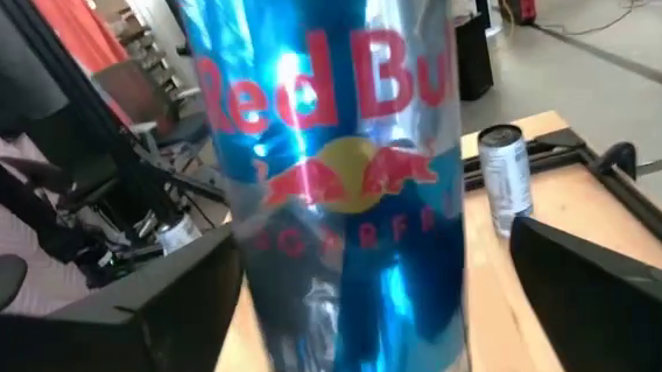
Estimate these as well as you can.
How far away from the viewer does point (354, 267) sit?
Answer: 8.0 centimeters, roughly.
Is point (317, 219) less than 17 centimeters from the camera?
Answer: Yep
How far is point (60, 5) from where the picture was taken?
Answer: About 283.2 centimeters from the camera.
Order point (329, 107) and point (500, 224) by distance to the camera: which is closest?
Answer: Point (329, 107) is closest.
